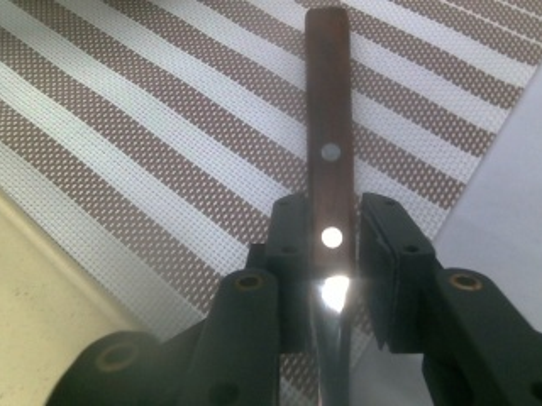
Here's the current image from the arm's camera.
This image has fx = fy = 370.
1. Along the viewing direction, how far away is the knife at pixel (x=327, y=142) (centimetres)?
10.1
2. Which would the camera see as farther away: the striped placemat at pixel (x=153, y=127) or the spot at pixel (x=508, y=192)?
striped placemat at pixel (x=153, y=127)
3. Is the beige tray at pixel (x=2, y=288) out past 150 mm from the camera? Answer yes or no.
no
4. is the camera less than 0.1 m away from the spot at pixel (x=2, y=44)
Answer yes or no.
no
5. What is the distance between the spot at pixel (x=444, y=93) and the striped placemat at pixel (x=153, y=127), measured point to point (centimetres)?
10.4
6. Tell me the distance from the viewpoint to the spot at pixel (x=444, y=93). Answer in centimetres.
12.6
